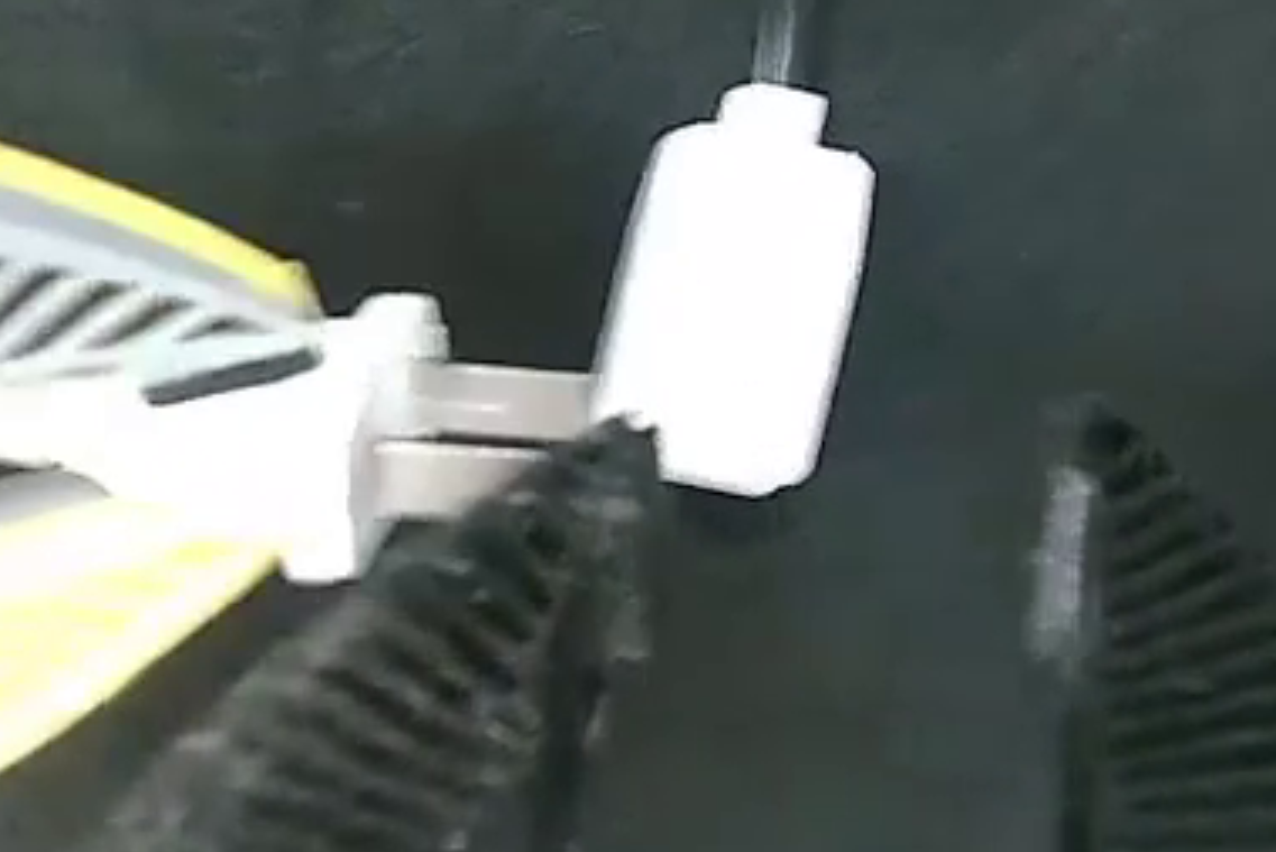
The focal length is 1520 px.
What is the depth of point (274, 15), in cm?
22.3
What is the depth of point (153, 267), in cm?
11.2
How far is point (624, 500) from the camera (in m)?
0.116
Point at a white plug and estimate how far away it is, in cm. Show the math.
Location: (725, 331)
Edges: (691, 481), (781, 87)
Size in pixels = sqrt((781 - 691)**2 + (481 - 87)**2) = 404 px
Physical size ~ 5.8 cm
Depth = focal length * physical size / size in pixels = 1520 * 5.8 / 404 = 21.8 cm
